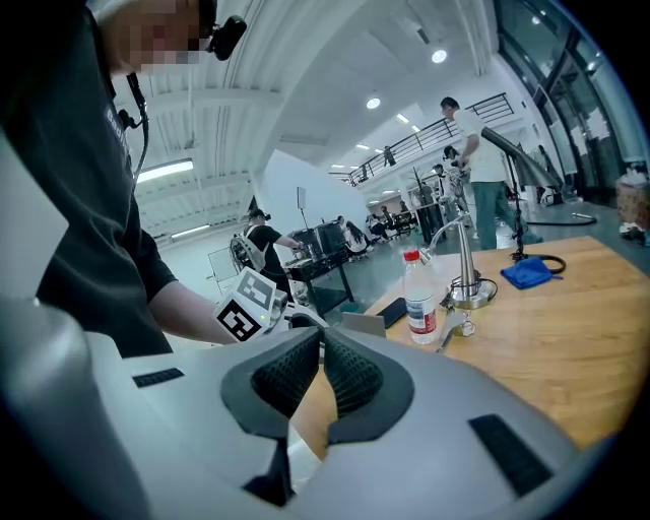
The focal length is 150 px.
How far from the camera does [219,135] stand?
162.0cm

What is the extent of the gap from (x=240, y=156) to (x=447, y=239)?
172.65 inches

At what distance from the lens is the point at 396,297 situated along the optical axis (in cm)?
57.4

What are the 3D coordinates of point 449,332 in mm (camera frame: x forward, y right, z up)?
(285, 297, -184)

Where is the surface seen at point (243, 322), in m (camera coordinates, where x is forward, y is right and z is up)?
(0.172, -0.103, -0.084)

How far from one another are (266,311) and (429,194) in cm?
423.3

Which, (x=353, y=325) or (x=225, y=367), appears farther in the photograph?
(x=353, y=325)

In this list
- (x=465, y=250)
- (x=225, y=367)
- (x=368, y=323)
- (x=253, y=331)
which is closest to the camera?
(x=225, y=367)

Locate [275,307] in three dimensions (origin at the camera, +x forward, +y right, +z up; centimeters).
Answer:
(22.2, -7.5, -7.9)

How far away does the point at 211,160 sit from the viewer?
2018 mm

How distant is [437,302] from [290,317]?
0.471 meters

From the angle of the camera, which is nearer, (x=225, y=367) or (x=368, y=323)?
(x=225, y=367)

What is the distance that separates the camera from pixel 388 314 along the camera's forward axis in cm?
46.7

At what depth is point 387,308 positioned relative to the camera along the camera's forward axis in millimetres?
504

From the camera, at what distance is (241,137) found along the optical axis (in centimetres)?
185.5

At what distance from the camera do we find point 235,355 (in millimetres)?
56

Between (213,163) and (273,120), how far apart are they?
136.0cm

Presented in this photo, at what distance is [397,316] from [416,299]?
180mm

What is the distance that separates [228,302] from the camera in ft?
0.544

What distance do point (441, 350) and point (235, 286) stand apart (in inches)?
16.72

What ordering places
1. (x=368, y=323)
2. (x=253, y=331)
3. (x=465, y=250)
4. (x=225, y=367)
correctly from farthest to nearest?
(x=465, y=250), (x=368, y=323), (x=253, y=331), (x=225, y=367)

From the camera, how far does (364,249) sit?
121.75 inches

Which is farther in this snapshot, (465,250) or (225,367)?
(465,250)
